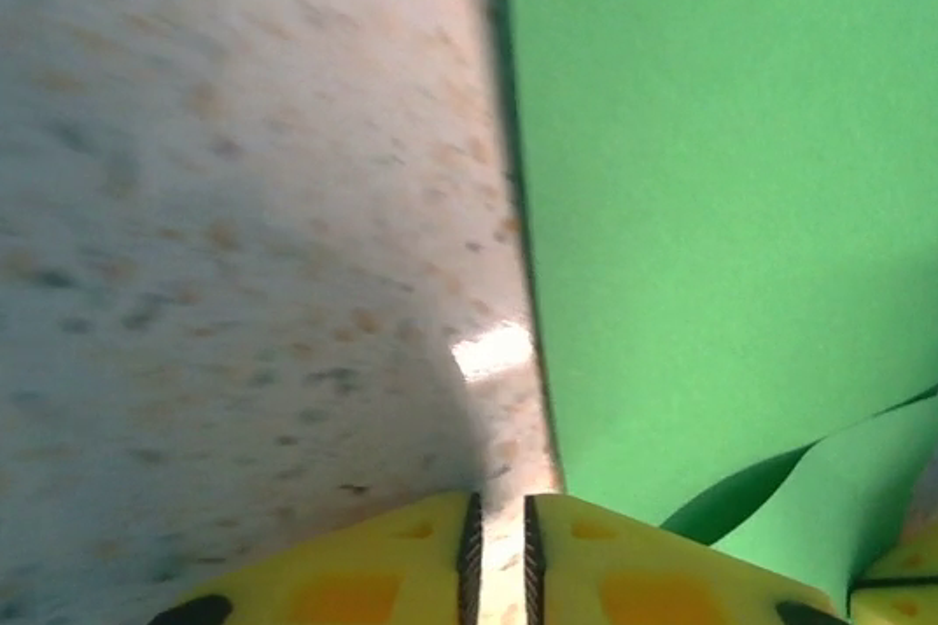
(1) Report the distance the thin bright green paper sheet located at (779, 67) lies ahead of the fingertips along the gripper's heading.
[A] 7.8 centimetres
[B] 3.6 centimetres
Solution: [B]
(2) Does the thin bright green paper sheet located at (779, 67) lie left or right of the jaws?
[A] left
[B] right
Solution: [B]
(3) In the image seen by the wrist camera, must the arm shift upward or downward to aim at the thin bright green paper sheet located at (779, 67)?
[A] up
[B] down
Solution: [A]
